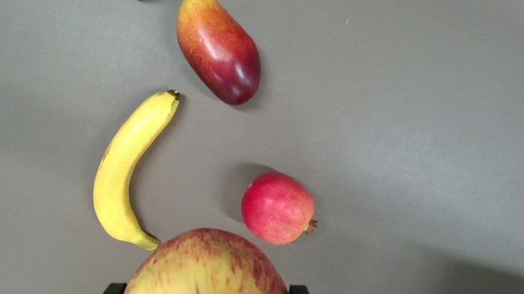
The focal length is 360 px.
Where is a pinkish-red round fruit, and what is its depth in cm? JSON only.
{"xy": [277, 205], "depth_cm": 37.0}
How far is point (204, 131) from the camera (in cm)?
42.3
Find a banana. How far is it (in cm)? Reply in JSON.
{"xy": [139, 131], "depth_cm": 38.7}
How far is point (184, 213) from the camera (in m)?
0.442
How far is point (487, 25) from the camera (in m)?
0.398
